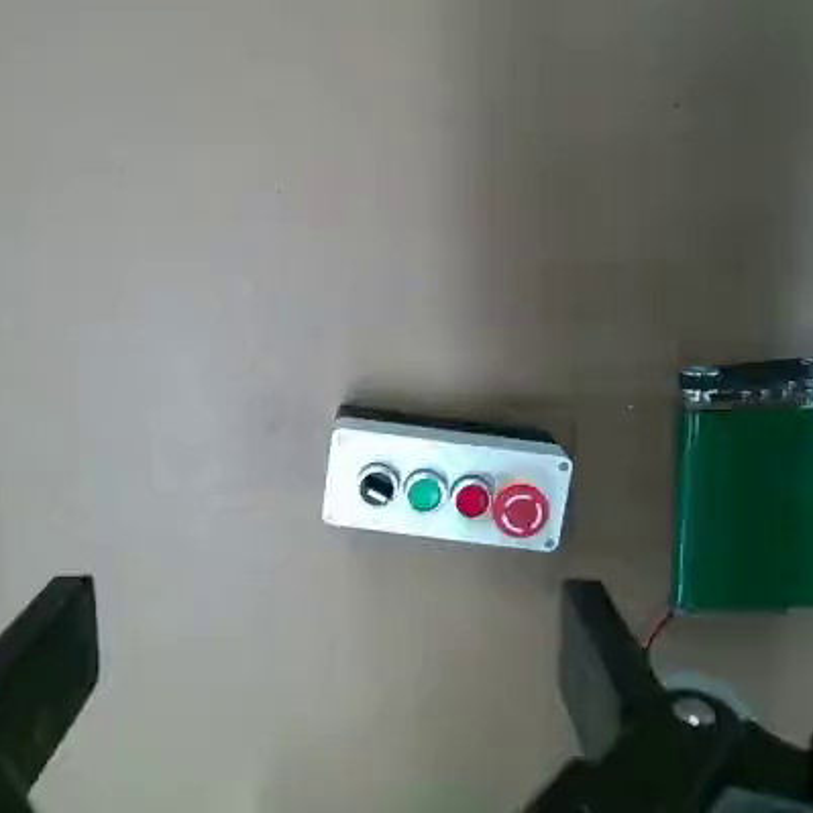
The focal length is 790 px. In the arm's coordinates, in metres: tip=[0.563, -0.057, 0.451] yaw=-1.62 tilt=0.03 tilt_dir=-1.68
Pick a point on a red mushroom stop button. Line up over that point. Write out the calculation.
Red mushroom stop button: at (520, 512)
Going straight down, the gripper lands at: (358, 325)
Offset right in the image ≈ 0.110 m
Offset up in the image ≈ -0.120 m
Image right, in the arm's axes = (cos(yaw), sin(yaw)) = (cos(-1.62), sin(-1.62)) = (-0.049, -0.999)
Image up, in the arm's axes = (-sin(yaw), cos(yaw)) = (0.999, -0.049)
Move = offset right × image right + offset up × image up = 0.110 × (-0.049, -0.999) + (-0.120) × (0.999, -0.049) = (-0.125, -0.104) m
Target = tip + move = (0.563, -0.057) + (-0.125, -0.104) = (0.438, -0.161) m
Distance to move = √((-0.125)² + (-0.104)²) = 0.163 m
Lined up before moving (within 0.02 m)? 0.163 ≥ 0.02, so no
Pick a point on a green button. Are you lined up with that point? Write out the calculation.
Green button: at (424, 492)
Going straight down, the gripper lands at: (358, 325)
Offset right in the image ≈ 0.045 m
Offset up in the image ≈ -0.107 m
Image right, in the arm's axes = (cos(yaw), sin(yaw)) = (cos(-1.62), sin(-1.62)) = (-0.049, -0.999)
Image up, in the arm's axes = (-sin(yaw), cos(yaw)) = (0.999, -0.049)
Move = offset right × image right + offset up × image up = 0.045 × (-0.049, -0.999) + (-0.107) × (0.999, -0.049) = (-0.109, -0.040) m
Target = tip + move = (0.563, -0.057) + (-0.109, -0.040) = (0.454, -0.097) m
Distance to move = √((-0.109)² + (-0.040)²) = 0.116 m
Lined up (within 0.02 m)? 0.116 ≥ 0.02, so no
